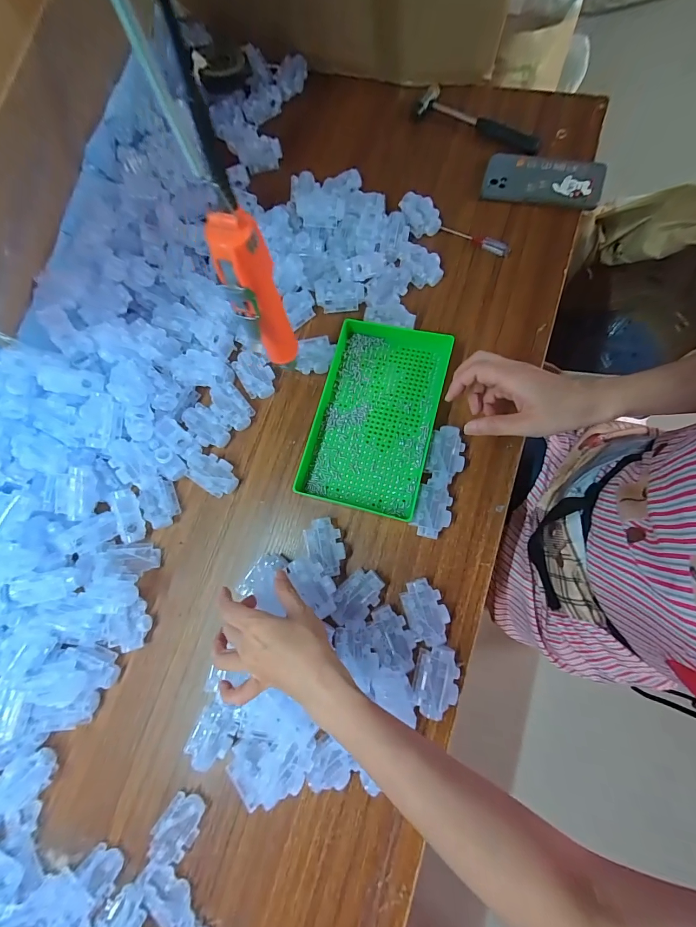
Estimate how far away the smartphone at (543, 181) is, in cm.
53.1
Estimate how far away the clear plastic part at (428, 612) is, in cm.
41.8
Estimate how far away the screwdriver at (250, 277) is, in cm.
31.3
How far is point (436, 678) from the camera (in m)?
0.389
